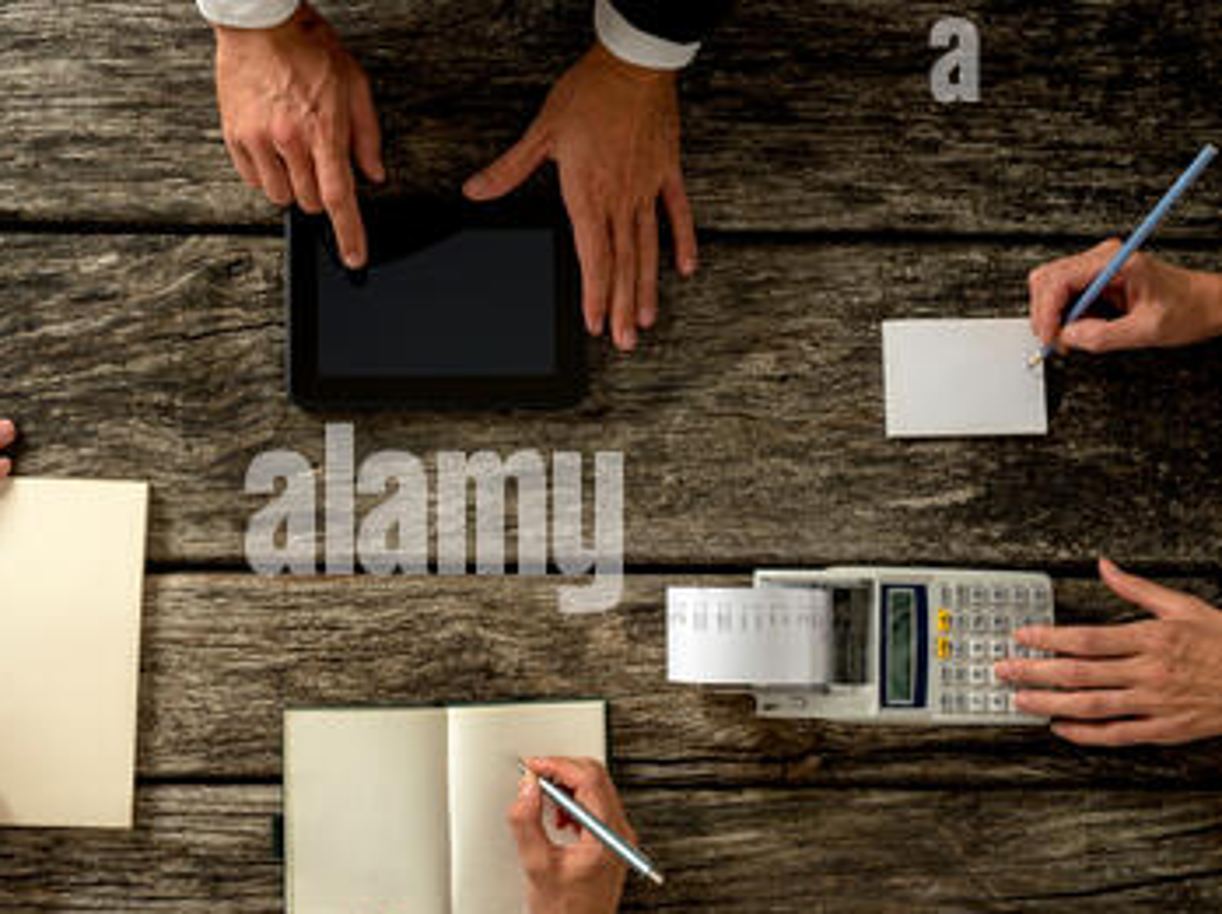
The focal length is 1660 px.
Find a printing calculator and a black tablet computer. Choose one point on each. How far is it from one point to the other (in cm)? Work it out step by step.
Printing calculator: pixel (915, 646), depth ≈ 106.5 cm
Black tablet computer: pixel (435, 309), depth ≈ 107.3 cm
Gap in the image plane ≈ 37.6 cm
Depth gap = 107.3 - 106.5 = 0.8 cm
Total distance = √(gap in the image plane² + depth gap²) = √(37.6² + 0.8²) = 37.6 cm
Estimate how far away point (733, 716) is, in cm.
109.0
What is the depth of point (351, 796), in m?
1.067
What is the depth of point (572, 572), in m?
1.092
